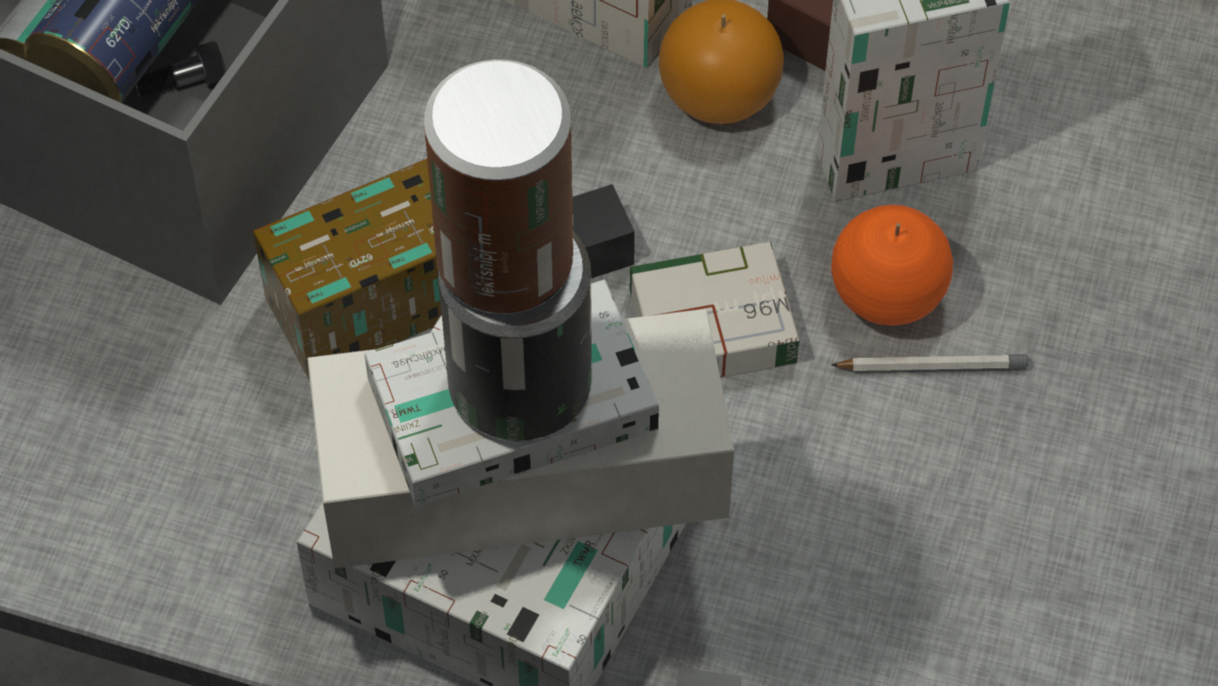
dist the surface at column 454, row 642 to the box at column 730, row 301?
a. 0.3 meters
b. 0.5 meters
a
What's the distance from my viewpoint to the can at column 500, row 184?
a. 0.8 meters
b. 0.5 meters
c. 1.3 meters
c
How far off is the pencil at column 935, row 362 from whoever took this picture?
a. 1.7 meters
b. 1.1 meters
a
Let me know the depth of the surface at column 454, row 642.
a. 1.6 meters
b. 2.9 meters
a
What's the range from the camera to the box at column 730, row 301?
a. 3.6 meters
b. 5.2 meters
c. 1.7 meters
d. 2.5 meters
c
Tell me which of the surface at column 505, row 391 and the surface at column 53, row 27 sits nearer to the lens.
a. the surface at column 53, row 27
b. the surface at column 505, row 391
b
